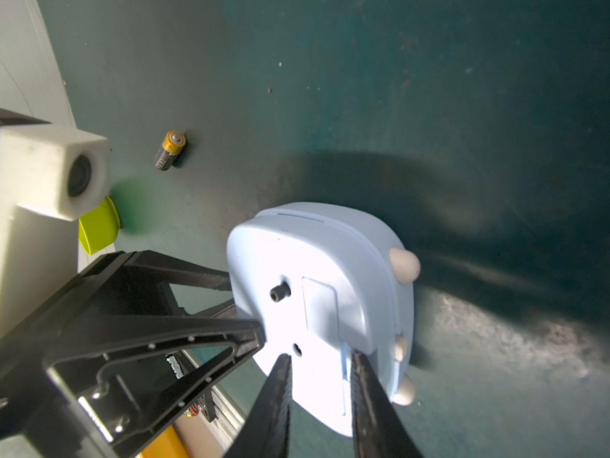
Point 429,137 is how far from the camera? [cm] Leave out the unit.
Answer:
9.5
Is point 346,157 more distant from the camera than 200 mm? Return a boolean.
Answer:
false
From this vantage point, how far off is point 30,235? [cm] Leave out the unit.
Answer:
11.0
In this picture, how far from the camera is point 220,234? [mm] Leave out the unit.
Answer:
226
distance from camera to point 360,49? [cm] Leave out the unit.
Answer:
10.4
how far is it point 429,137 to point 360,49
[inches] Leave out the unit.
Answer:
1.8
